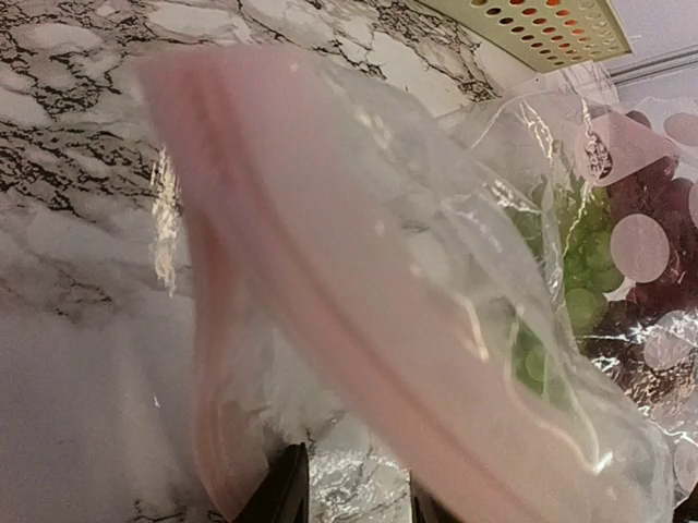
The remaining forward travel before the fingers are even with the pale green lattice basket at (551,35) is 16.1 centimeters.
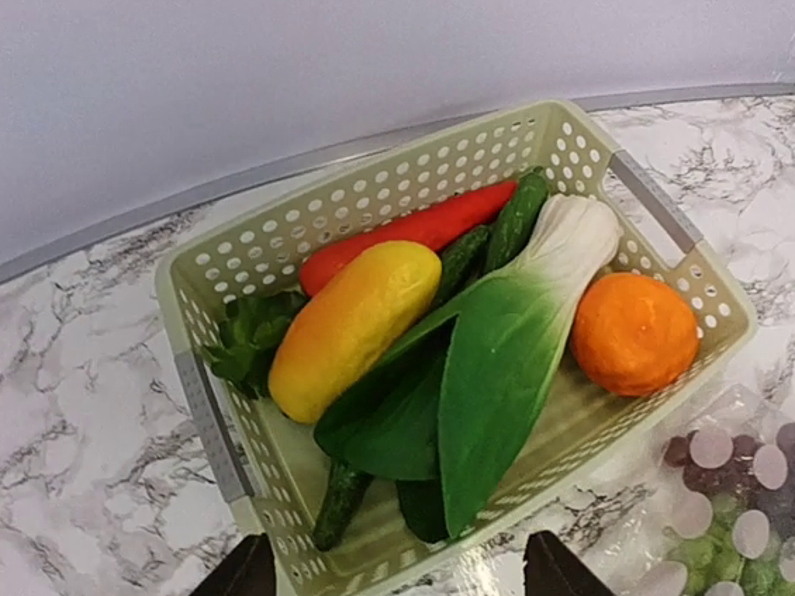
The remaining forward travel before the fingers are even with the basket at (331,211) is 22.5 centimeters.
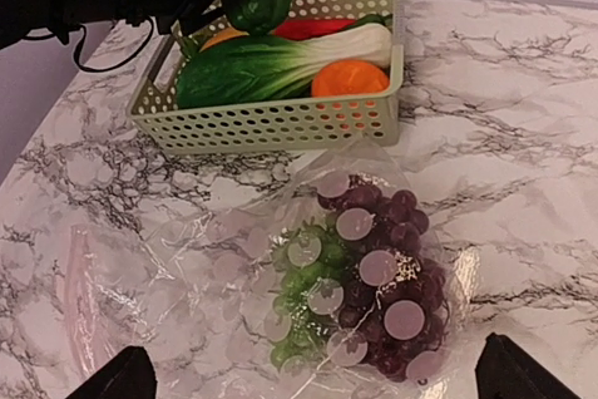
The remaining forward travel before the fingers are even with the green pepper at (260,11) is 35.9 centimeters.
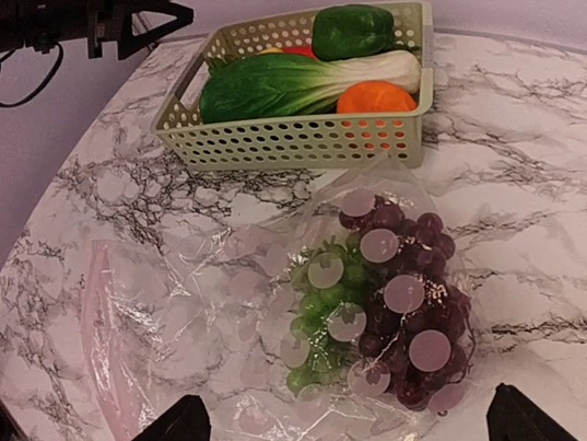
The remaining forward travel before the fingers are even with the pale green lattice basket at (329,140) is 28.1 centimeters.
